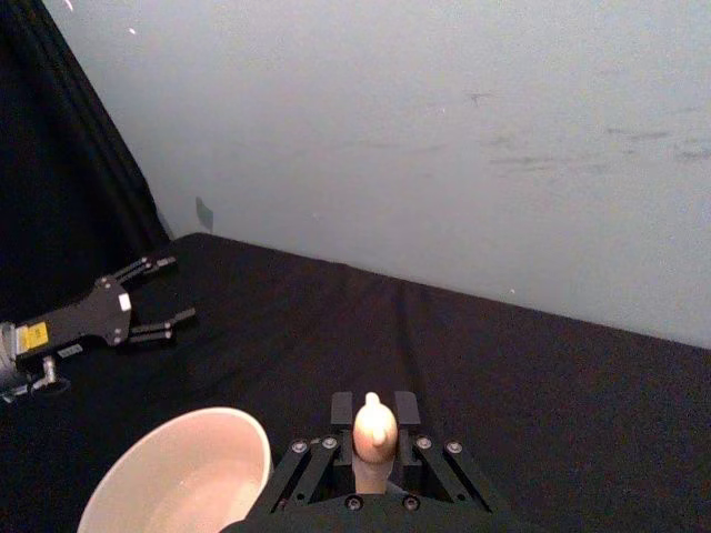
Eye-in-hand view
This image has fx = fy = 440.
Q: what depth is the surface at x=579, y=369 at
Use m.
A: ~0.374 m.
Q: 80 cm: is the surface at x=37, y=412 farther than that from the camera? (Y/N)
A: N.
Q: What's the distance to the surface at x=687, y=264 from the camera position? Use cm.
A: ~34.3 cm.
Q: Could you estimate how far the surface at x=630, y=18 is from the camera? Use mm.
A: ~284 mm.
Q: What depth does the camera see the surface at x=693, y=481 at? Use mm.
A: ~279 mm.
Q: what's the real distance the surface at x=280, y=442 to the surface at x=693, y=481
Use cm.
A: ~30.5 cm.
